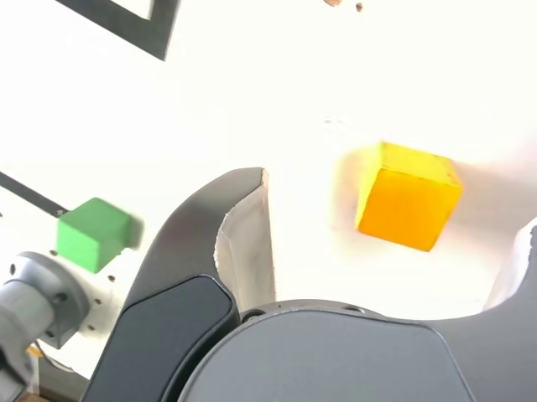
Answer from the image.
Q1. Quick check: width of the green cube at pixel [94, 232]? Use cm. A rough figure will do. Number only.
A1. 6

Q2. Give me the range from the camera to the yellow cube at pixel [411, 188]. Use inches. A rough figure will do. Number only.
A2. 6

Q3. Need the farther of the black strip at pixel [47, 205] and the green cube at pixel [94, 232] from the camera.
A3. black strip

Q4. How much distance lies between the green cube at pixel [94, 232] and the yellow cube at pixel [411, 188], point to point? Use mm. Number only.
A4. 226

